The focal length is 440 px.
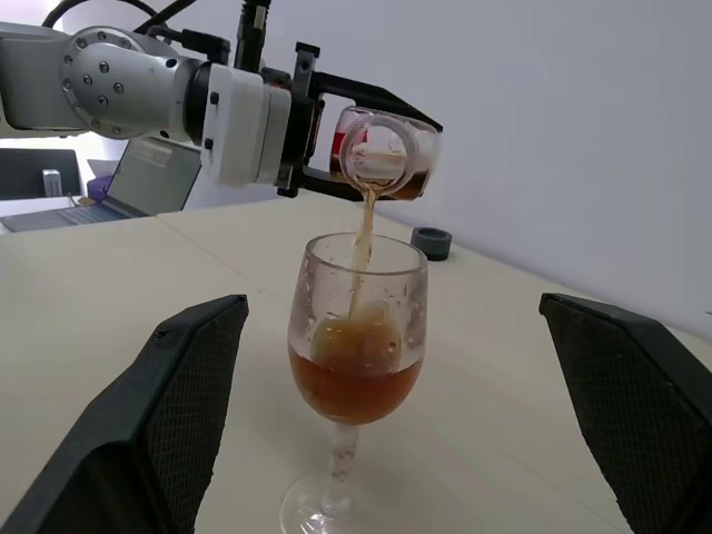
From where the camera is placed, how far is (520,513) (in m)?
0.282

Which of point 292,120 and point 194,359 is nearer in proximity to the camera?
point 194,359

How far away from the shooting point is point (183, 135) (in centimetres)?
24.6

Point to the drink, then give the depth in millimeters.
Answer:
(356,382), 199 millimeters

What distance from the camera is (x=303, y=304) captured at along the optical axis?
20.5cm

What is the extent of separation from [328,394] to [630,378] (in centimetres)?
15.0

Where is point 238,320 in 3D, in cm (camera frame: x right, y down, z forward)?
(-2.5, 1.2, 9.7)

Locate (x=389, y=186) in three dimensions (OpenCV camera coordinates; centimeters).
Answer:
(2.1, -4.3, 23.4)

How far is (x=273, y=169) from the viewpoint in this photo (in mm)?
201

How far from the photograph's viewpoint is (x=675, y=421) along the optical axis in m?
0.062

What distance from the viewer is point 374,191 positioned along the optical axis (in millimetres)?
235

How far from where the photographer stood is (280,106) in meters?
0.191

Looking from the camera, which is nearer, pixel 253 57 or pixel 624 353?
pixel 624 353

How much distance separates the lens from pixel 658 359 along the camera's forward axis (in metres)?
0.067

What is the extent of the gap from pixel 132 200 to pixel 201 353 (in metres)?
1.122

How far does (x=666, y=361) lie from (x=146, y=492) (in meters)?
0.079

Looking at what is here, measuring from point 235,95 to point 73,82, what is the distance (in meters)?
0.116

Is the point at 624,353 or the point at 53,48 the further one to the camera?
the point at 53,48
